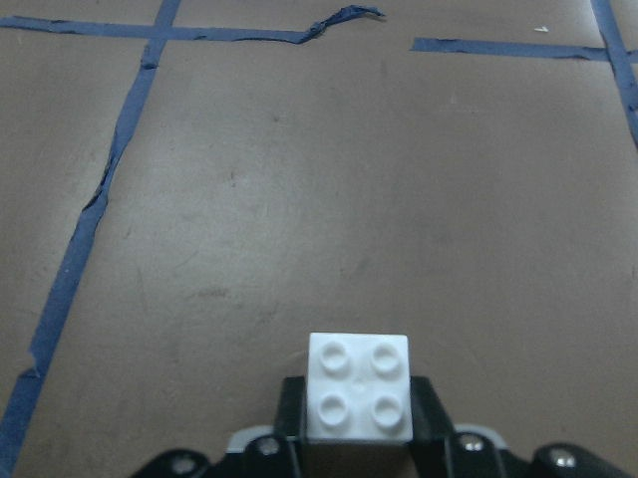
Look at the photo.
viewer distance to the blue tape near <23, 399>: 16.2 cm
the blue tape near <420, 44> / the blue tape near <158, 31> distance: 14.1 cm
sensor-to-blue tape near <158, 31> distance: 25.1 cm
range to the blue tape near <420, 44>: 24.3 cm
